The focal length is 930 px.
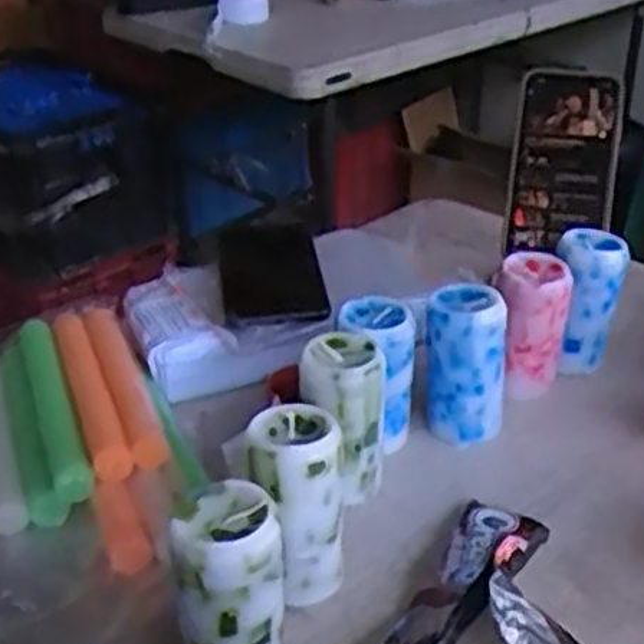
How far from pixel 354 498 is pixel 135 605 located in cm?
14.9

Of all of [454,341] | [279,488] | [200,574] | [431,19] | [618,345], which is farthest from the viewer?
[431,19]

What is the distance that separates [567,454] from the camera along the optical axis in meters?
0.62

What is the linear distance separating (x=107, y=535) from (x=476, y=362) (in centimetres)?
24.7

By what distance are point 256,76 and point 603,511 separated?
3.508 ft

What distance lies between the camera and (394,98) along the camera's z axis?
2430mm

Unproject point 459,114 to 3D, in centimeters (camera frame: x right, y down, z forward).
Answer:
(38.7, -58.5, 260.6)

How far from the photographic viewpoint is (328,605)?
0.50 meters

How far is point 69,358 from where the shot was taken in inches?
24.75

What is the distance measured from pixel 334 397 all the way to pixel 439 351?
93 mm

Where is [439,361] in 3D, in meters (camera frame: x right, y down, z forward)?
(0.076, 0.026, 0.599)

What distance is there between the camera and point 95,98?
217.5 centimetres

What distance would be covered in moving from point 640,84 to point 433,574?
2.00 m

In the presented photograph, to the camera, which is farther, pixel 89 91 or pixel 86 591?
pixel 89 91

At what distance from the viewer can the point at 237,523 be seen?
0.43 meters

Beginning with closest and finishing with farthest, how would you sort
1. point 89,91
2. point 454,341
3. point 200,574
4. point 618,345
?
point 200,574 < point 454,341 < point 618,345 < point 89,91

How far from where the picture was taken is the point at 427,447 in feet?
2.05

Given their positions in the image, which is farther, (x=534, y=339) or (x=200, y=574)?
(x=534, y=339)

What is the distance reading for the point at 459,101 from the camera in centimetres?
263.5

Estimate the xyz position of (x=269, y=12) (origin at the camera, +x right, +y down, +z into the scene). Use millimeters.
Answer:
(-94, -555, 1667)

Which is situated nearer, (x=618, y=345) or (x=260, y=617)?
(x=260, y=617)

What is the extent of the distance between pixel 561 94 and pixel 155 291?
36.3cm

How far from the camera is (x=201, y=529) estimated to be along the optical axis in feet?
1.41
